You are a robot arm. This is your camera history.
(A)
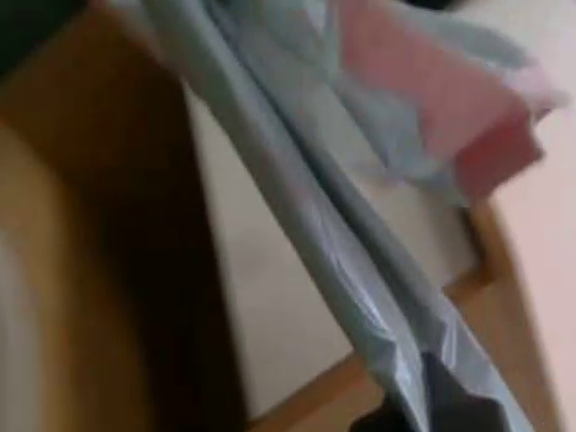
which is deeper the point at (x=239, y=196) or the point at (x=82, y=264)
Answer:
The point at (x=82, y=264)
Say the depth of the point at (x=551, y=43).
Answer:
71.1 centimeters
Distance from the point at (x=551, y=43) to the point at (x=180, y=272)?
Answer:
51.8 centimeters
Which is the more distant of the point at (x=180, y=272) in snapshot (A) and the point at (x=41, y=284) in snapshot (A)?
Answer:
The point at (x=180, y=272) in snapshot (A)
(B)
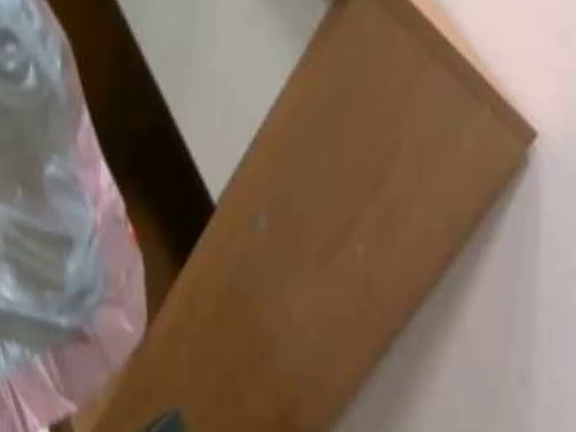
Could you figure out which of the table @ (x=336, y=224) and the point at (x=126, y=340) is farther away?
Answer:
The table @ (x=336, y=224)
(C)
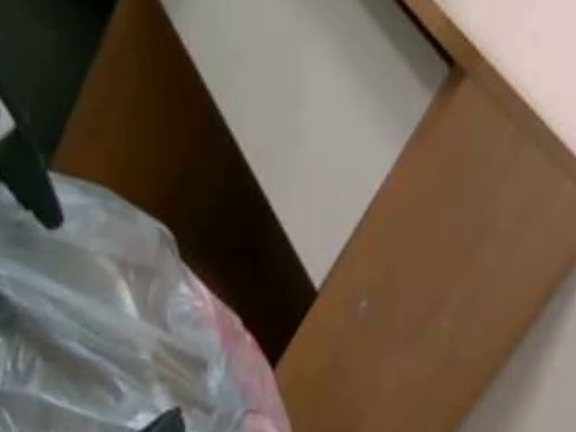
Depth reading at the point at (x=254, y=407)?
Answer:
26.5 centimeters
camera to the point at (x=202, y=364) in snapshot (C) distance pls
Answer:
26.8 centimeters
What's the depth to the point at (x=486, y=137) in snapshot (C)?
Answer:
39.6 centimeters
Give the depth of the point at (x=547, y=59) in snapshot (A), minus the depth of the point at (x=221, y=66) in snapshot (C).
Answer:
18.7 centimeters
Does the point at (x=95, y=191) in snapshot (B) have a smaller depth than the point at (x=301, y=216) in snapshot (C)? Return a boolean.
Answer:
True
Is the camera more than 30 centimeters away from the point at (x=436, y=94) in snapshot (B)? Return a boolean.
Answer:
True
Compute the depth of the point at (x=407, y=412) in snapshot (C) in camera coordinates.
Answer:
56.4 centimeters
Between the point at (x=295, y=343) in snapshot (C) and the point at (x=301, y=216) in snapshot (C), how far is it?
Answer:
6.9 centimeters
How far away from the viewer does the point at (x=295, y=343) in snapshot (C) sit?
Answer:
42.1 centimeters
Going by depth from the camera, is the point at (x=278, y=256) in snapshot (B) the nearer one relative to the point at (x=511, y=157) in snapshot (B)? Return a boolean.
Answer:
True
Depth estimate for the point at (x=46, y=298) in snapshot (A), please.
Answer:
57.3 centimeters
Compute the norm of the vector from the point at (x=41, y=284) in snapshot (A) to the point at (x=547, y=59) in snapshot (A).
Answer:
58.4 centimeters
